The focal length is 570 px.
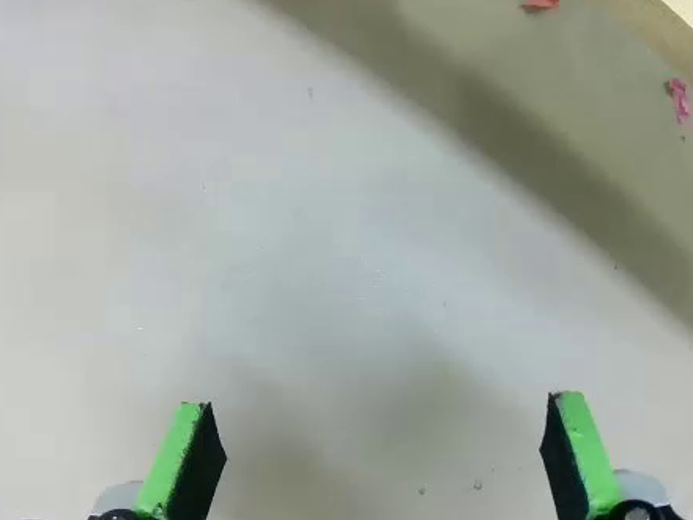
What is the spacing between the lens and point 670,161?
0.259 m

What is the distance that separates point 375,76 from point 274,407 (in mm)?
154

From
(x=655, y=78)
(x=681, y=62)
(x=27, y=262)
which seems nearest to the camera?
(x=681, y=62)

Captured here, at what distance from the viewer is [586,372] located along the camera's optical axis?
0.248 meters

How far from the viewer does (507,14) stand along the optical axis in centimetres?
25.9

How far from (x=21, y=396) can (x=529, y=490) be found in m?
0.241

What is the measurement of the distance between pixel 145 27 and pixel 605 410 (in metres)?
0.286

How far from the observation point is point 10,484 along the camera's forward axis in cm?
22.5

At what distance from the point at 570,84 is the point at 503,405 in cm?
15.8

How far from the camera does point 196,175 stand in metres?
0.243

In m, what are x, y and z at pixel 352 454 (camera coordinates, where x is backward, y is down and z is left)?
(-0.238, 0.084, -0.002)

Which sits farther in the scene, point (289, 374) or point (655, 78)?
point (655, 78)

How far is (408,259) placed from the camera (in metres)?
0.246

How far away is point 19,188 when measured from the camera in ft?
0.775

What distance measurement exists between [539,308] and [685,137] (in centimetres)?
12.7

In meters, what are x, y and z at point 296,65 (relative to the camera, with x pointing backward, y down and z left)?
(-0.249, -0.089, 0.023)

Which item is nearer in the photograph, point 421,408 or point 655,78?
point 421,408

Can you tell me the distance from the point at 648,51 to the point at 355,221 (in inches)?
7.32

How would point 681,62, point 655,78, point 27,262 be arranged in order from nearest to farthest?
point 681,62 < point 27,262 < point 655,78

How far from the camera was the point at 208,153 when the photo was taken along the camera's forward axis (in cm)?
24.4

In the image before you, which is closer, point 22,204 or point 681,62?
point 681,62

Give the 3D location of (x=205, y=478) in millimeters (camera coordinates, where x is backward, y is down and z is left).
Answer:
(-123, 50, 33)

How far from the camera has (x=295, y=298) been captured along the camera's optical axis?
0.242m
